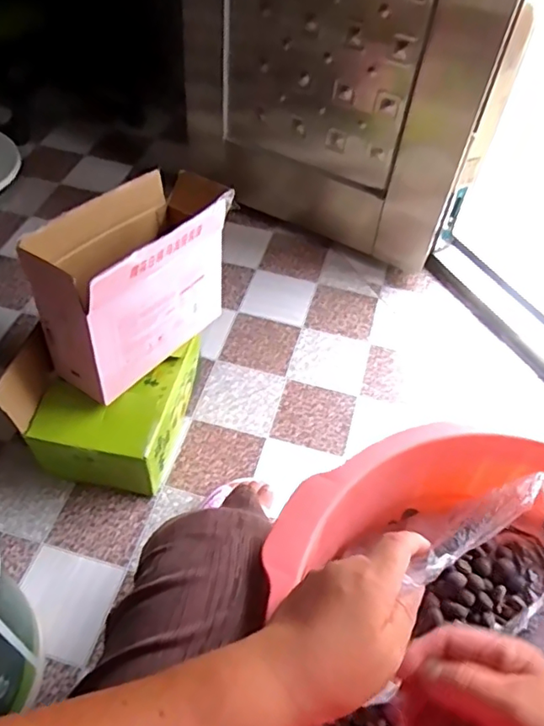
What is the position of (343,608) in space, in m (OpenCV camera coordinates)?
(0.041, 0.141, 0.330)

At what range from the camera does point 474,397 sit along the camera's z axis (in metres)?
1.080

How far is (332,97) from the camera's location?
1089 millimetres

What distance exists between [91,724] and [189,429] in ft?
2.390

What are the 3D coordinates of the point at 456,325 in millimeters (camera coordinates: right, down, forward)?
(385, -78, 1207)

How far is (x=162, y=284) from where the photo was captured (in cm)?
82.2

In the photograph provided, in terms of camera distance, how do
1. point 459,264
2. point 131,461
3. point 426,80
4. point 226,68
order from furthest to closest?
point 459,264, point 226,68, point 426,80, point 131,461

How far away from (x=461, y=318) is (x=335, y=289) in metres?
0.272

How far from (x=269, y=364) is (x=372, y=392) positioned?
0.671ft

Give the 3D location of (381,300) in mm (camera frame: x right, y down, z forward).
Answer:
(237, -135, 1243)

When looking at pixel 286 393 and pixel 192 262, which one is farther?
pixel 286 393

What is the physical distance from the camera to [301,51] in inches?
42.06

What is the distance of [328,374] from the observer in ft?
3.628

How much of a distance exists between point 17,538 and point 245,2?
3.263 ft

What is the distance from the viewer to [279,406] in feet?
3.465

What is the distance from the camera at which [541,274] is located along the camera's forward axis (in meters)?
1.254

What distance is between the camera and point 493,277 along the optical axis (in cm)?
129.0

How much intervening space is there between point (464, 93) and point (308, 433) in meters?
0.624

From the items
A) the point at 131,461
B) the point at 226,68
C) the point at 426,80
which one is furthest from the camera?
the point at 226,68

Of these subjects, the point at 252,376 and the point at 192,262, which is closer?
the point at 192,262

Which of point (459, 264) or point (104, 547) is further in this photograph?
point (459, 264)

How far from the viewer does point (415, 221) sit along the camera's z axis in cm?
115.7

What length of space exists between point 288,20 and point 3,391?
80.3 centimetres
